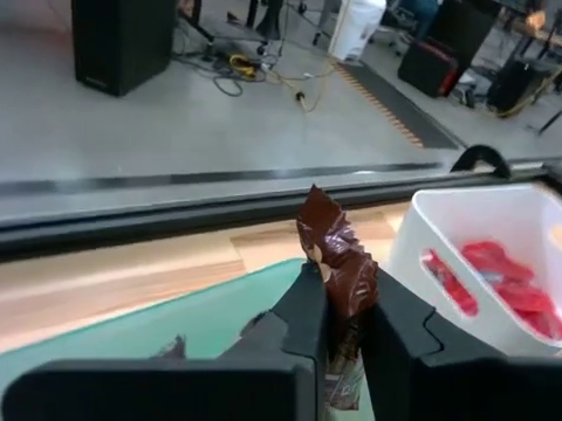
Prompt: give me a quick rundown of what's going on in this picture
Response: a black gripper is holding up a shiny brown wrapper above a table with a green mat on it. a white bin with red items inside sits off to the right. behind the table there's a grey floor with cables, a black box and other gear lying around.

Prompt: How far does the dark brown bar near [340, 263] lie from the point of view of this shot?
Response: 0.09 meters

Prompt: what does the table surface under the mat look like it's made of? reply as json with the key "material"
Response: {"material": "wood"}

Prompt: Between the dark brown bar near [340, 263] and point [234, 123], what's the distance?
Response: 2.27 meters

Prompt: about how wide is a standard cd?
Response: a standard cd is about 12 cm across.

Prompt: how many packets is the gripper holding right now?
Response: the gripper is holding one packet.

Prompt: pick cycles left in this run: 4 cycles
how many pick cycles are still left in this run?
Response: there are 4 cycles left in this run.

